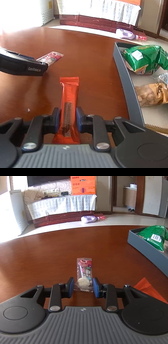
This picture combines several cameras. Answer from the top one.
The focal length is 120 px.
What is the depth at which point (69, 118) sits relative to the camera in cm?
12.2

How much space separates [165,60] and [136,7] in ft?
5.26

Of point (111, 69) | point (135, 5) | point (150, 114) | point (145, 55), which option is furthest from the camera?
point (135, 5)

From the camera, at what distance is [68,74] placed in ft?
0.87

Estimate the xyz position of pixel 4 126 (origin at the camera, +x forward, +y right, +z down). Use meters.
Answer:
(0.066, -0.051, 0.029)

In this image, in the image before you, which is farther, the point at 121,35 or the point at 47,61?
the point at 121,35

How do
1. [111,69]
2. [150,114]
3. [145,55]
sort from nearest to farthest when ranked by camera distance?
[150,114] < [145,55] < [111,69]

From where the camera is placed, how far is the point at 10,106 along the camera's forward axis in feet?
0.62

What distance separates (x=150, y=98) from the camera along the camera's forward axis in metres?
0.19

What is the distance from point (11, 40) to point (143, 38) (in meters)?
1.85

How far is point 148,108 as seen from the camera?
20.8 centimetres

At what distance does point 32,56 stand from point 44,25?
1832 millimetres

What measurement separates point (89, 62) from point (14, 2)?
84.06 inches

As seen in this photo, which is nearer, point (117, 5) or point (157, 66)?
point (157, 66)

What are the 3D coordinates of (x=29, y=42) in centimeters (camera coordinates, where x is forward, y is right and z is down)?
(37.2, -18.1, -13.9)

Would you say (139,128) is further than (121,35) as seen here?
No

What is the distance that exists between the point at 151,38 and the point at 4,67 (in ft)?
7.48

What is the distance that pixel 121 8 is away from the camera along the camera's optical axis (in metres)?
1.45

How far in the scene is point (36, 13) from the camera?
161.5 centimetres

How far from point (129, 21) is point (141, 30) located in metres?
0.51

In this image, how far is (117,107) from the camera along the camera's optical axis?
21.2 centimetres

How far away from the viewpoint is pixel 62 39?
39.4 centimetres

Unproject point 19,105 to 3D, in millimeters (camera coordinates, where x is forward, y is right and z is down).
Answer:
(195, -113, 39)
